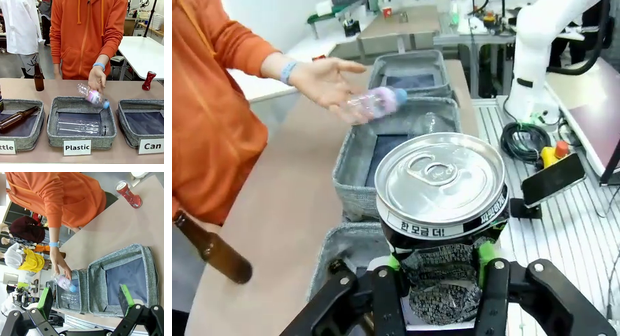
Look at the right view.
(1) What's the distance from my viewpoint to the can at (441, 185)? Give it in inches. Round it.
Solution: 4 inches
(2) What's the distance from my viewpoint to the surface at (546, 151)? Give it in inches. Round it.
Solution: 25 inches
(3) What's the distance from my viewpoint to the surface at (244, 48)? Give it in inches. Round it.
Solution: 18 inches
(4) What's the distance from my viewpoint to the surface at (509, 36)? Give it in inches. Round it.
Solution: 58 inches
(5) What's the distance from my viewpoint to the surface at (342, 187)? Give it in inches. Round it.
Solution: 15 inches
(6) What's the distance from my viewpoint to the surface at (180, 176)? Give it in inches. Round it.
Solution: 18 inches
